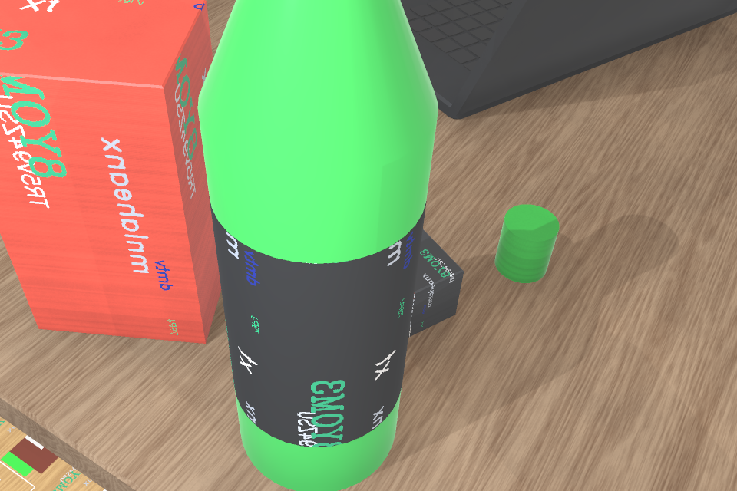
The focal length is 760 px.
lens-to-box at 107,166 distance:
32.1 cm
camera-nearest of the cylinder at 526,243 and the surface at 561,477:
the surface at 561,477
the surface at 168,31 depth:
32.1 cm
